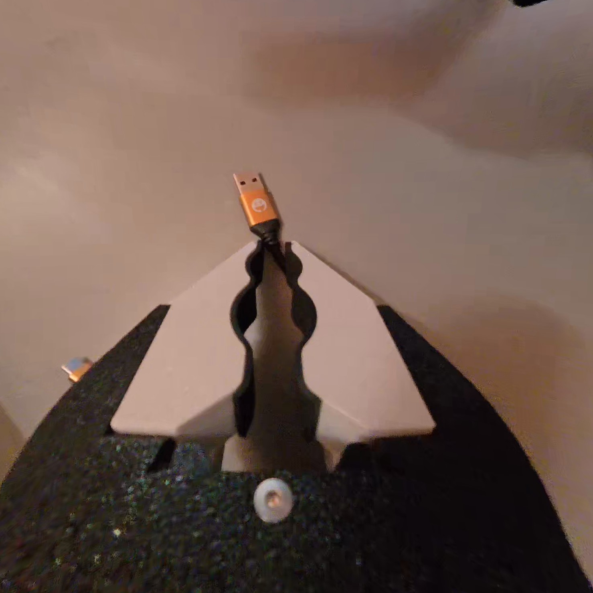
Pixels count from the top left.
distance from camera to the spot at [474, 338] (mm): 141
camera-nearest of the spot at [23, 111] and the spot at [543, 371]: spot at [543, 371]
d(the spot at [291, 415], the spot at [543, 371]) (mm): 103
true distance the spot at [210, 407] to the spot at [23, 111] (mm): 230
front-most of the spot at [486, 441], the spot at [291, 415]: spot at [486, 441]
farther object (the spot at [256, 177] | the spot at [210, 407]): spot at [256, 177]
